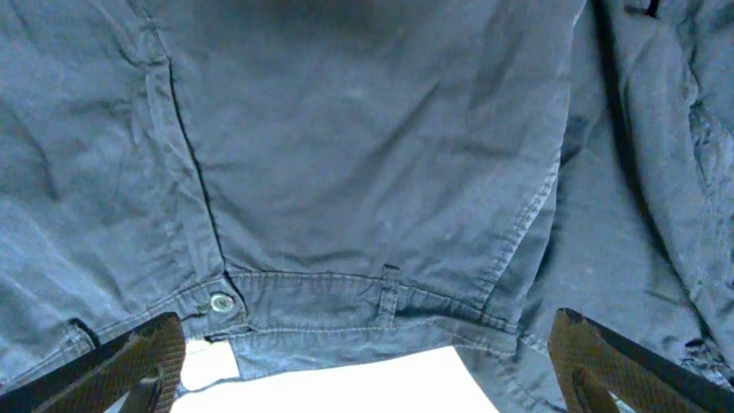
(1) What's the along-axis gap between the gripper tips and the waistband @ (x=390, y=304)?
Solution: Around 12.4 centimetres
(2) If I wanted my jaws lined up with the waistband @ (x=390, y=304), how far would I slide sideways?
Solution: Right by 1.7 centimetres
